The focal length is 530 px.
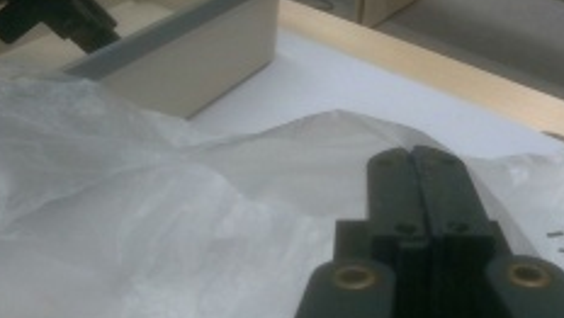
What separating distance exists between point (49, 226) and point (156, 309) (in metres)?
0.081

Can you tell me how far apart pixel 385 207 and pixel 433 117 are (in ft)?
1.144

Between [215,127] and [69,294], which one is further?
[215,127]

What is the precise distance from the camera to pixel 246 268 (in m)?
0.287

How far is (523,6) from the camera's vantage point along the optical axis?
220.8cm

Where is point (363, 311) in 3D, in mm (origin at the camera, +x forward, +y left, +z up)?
(62, -10, -18)

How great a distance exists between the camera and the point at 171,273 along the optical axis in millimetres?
294

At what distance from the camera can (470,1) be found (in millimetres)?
2223

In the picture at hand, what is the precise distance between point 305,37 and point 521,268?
1.609ft

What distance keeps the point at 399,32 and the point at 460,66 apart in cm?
155.4

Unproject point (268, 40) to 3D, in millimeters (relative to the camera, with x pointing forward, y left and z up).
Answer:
(442, 9, 98)

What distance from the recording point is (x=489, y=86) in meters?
0.482

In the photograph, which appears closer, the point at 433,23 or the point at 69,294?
the point at 69,294

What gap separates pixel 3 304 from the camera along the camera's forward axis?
29.0 cm

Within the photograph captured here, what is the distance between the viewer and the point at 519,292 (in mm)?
62

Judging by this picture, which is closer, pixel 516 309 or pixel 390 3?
pixel 516 309

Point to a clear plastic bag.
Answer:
[151,202]

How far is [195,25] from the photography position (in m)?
0.357
